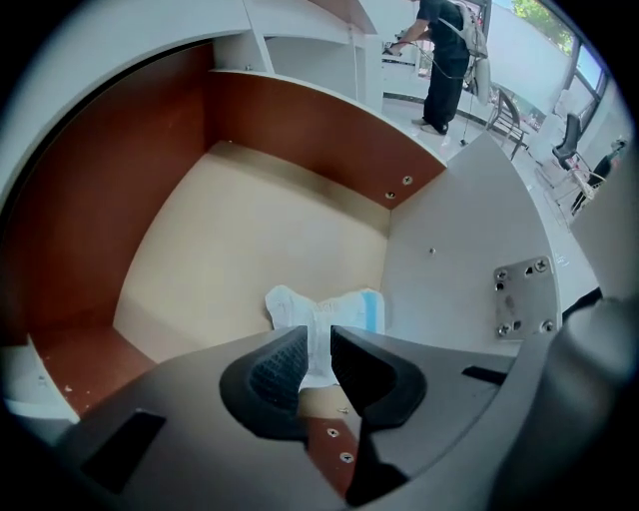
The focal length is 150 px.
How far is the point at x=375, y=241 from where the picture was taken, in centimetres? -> Depth: 19.5 centimetres.
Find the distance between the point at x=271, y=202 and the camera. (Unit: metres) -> Maybe 0.173 metres.
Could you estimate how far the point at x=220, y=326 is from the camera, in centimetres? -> Approximately 13.6 centimetres.
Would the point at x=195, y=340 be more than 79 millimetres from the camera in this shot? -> Yes
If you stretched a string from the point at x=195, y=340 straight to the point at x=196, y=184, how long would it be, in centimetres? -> The distance is about 19.2 centimetres.
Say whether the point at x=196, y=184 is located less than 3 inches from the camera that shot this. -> No
